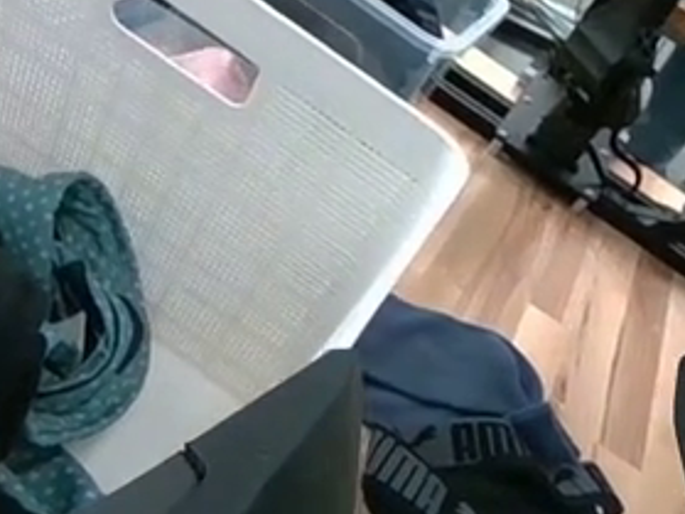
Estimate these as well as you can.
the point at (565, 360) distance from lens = 0.642 metres.
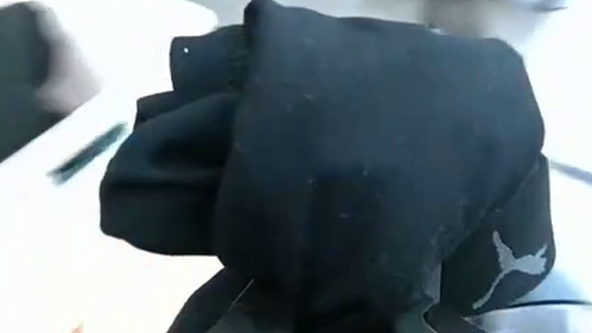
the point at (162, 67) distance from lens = 0.355 metres.
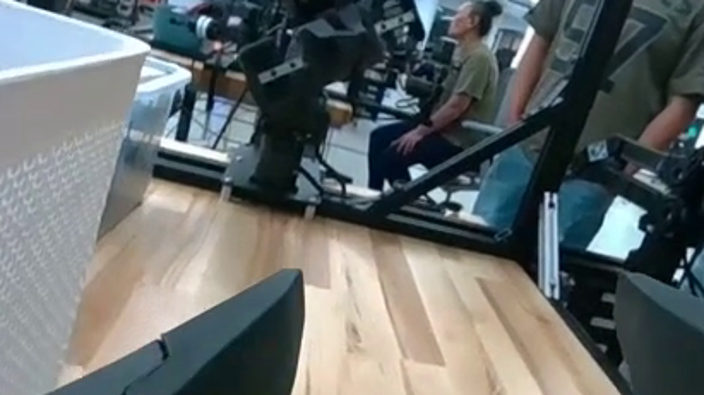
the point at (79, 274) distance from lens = 0.260 metres.
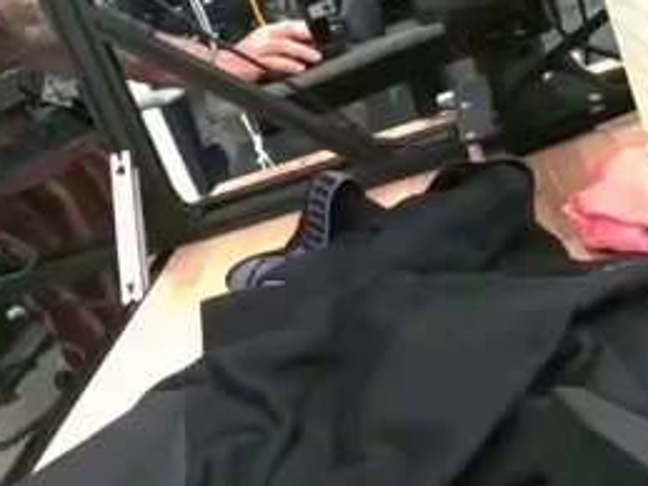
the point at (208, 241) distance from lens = 0.779 metres.
